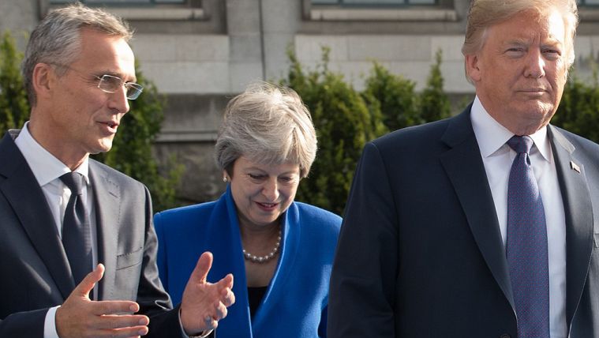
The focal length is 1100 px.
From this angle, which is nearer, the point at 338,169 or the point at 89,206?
the point at 89,206

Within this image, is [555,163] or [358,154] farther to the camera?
[358,154]

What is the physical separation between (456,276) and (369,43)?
9153mm

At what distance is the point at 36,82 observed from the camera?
151 inches

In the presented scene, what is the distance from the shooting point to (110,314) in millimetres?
3242

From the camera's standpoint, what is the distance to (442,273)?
3.48 m

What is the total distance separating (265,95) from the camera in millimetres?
5046

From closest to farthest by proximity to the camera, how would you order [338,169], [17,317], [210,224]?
[17,317], [210,224], [338,169]

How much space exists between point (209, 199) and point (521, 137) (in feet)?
28.0

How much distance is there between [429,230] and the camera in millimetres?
3515

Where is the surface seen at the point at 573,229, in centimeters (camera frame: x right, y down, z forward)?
(89, 20, 354)

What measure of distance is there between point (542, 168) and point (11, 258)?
5.81 feet

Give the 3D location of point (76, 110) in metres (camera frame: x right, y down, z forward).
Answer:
(-0.76, -0.20, 3.73)

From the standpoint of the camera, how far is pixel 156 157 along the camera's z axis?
464 inches

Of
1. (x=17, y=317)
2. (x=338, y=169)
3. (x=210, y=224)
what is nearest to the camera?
(x=17, y=317)

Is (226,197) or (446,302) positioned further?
(226,197)

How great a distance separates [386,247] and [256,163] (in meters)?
1.34

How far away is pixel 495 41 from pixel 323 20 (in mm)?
8944

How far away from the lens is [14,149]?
371cm

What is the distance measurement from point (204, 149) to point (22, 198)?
8396mm

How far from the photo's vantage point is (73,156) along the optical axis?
3748mm

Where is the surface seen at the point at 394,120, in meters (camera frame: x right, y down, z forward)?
(0.96, -0.49, 11.00)

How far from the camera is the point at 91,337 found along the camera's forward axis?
10.6ft
